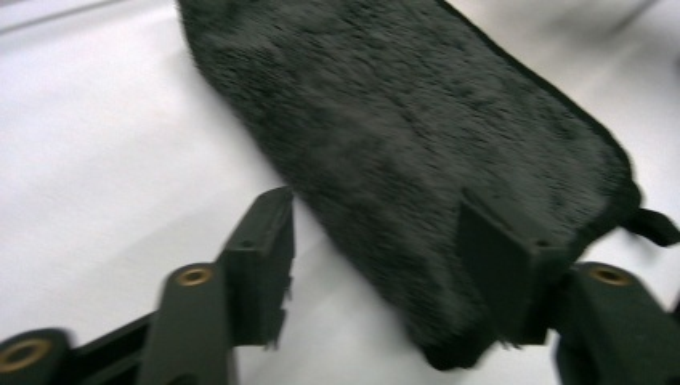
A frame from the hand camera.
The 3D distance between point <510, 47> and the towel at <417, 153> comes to 14 cm.
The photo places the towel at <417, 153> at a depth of 15 cm.
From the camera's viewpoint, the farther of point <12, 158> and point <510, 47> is point <510, 47>.
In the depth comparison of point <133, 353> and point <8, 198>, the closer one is point <133, 353>.
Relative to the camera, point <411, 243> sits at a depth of 13 cm.
